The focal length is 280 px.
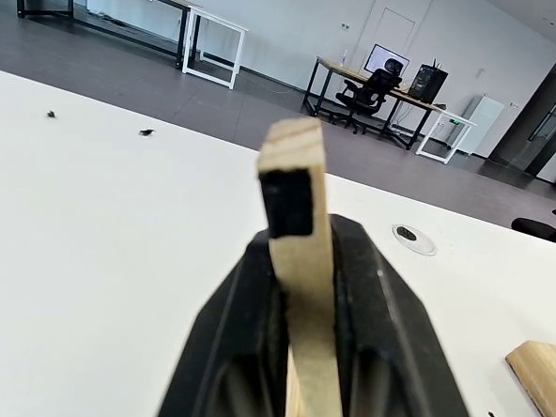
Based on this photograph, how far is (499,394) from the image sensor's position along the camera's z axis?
201 millimetres

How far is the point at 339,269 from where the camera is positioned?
0.06m

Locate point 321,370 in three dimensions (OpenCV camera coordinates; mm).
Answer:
(12, 45, 78)

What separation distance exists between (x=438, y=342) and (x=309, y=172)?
41mm

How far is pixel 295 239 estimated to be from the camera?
60 mm

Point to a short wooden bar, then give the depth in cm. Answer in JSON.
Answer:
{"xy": [301, 221], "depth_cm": 5.9}

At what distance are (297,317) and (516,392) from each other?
25.5cm

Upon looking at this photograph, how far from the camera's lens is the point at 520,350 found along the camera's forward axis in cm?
23.0

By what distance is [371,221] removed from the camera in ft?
1.20

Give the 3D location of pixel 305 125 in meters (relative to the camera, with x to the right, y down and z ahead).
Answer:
(0.007, -0.020, 0.069)

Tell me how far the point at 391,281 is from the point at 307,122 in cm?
4.2

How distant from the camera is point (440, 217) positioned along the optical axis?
0.46 meters

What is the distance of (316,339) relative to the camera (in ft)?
0.23

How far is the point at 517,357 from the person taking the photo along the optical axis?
0.752 feet
